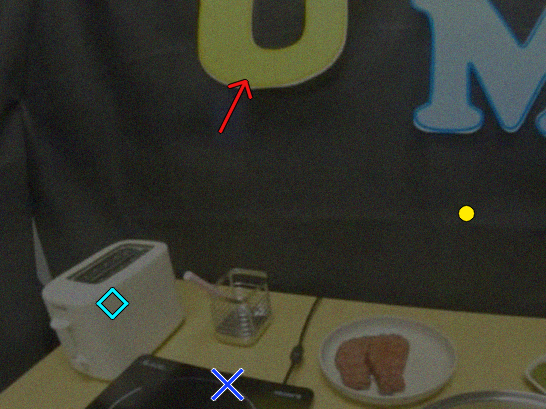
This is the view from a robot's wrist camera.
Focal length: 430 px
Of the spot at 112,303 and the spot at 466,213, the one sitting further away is the spot at 466,213.
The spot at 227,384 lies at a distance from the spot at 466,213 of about 0.54 m.
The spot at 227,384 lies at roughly 0.53 m from the camera.
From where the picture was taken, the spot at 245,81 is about 0.81 m away.
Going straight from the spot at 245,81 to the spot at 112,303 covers 0.52 m.
